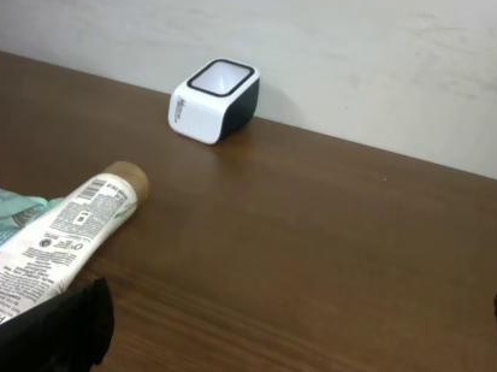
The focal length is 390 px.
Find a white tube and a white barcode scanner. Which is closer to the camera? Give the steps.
White tube: at (28, 271), depth ≈ 26.6 cm
White barcode scanner: at (212, 106), depth ≈ 52.6 cm
Depths: 26.6 < 52.6
Answer: white tube
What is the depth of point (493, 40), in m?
0.525
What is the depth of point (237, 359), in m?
0.272
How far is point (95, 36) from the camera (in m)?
0.689
